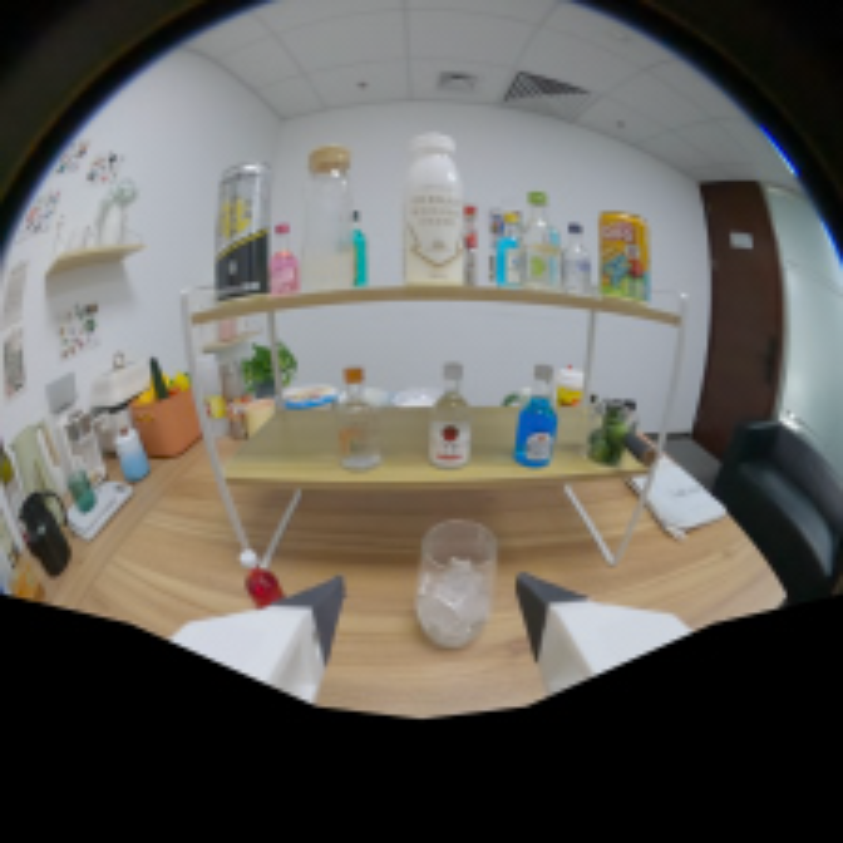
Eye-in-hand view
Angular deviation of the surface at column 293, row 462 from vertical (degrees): 90
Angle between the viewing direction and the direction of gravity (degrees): 67
